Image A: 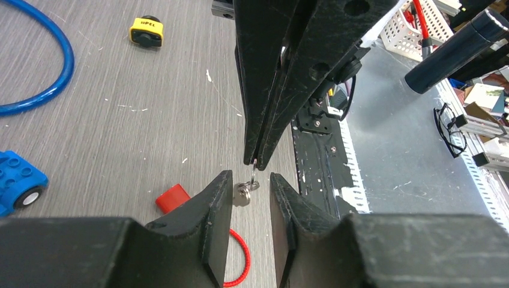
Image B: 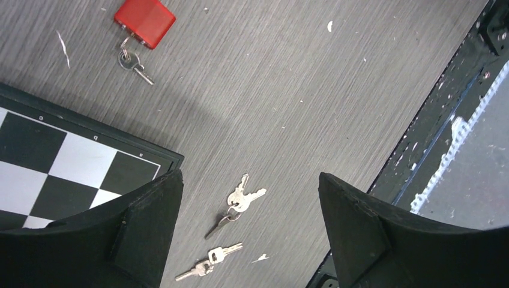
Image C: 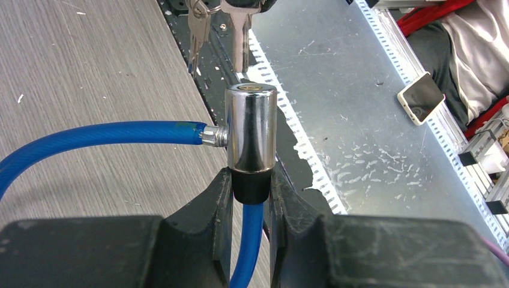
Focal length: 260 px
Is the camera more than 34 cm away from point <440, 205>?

yes

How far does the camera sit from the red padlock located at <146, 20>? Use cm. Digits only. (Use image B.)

19.1

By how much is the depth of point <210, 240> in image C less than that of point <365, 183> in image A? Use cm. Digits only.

38.3

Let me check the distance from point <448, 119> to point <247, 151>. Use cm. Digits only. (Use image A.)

72.5

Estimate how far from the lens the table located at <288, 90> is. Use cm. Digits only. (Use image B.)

27.4

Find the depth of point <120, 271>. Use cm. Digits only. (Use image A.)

3.3

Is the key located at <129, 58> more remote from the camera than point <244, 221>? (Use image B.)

no

